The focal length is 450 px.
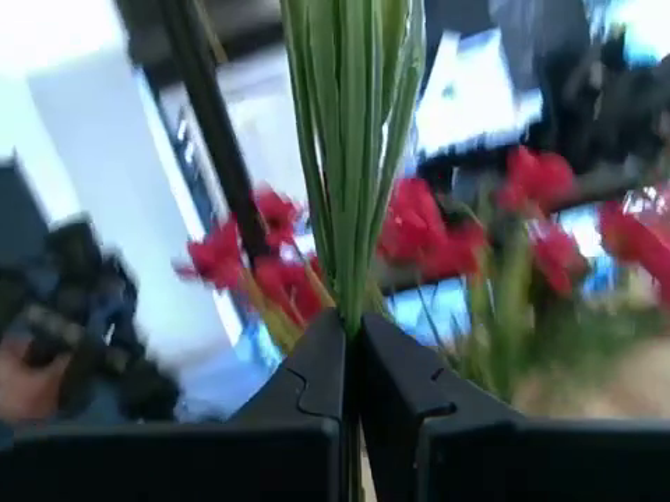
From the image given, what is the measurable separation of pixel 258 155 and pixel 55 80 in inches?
56.71

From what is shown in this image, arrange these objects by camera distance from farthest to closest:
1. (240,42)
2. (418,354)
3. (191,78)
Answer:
(240,42), (191,78), (418,354)

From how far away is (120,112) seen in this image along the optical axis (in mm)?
2889

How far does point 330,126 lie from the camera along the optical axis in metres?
0.095

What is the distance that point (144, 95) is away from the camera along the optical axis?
287.5 cm

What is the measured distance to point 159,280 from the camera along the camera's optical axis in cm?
319.8

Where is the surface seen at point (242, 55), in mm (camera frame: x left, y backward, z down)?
(543, -2612, -1142)

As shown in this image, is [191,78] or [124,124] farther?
[124,124]

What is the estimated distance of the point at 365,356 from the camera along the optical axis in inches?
3.56

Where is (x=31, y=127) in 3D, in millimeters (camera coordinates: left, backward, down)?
(1950, -2788, -794)

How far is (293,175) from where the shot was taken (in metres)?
2.817

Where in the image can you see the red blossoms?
[416, 230]

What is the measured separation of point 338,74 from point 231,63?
280.7 centimetres

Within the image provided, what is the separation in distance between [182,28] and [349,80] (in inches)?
22.24

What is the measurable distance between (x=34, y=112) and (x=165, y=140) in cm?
86.0

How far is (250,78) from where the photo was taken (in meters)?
2.650

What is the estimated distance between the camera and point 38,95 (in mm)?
2836

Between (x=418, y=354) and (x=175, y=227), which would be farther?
(x=175, y=227)
